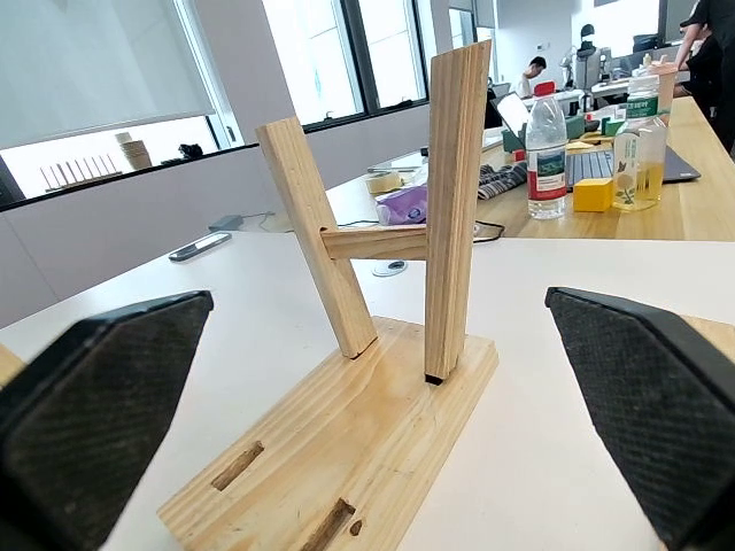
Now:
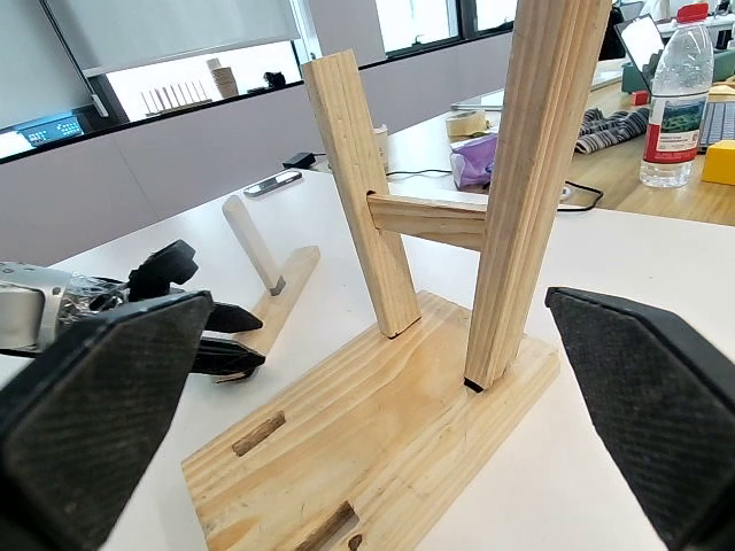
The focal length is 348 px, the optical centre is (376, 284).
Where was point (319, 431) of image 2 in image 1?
[301, 448]
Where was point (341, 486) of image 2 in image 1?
[333, 486]
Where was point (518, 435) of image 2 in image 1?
[476, 415]
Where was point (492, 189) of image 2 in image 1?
[428, 208]
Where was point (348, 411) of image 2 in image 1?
[326, 425]
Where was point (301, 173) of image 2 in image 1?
[231, 234]
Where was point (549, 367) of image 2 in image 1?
[490, 356]
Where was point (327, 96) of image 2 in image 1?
[282, 151]
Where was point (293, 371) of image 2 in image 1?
[259, 409]
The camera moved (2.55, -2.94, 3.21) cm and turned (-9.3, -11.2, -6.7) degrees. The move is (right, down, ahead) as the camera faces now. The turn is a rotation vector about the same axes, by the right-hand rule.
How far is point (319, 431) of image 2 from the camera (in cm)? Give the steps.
In image 1: (301, 448)
Lens distortion: small
Without the rotation = (301, 448) rotated by (9.3, 11.2, 6.7) degrees = (359, 375)
Disparity in y = 375 - 431 = -56 px
Pixels from centre = 375 - 284 = 91 px
Depth = (focal length * move down - pixels from centre * move ahead) / disparity = (348 * (-2.94) - 91 * 3.21) / (-56) = (-1023.12 - 292.11) / (-56) = -1315.23 / (-56) = 23.5 cm
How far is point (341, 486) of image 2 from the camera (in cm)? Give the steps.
In image 1: (333, 486)
Lens distortion: small
Without the rotation = (333, 486) rotated by (9.3, 11.2, 6.7) degrees = (384, 413)
Disparity in y = 413 - 486 = -73 px
Pixels from centre = 413 - 284 = 129 px
Depth = (focal length * move down - pixels from centre * move ahead) / disparity = (348 * (-2.94) - 129 * 3.21) / (-73) = (-1023.12 - 414.09) / (-73) = -1437.21 / (-73) = 19.7 cm
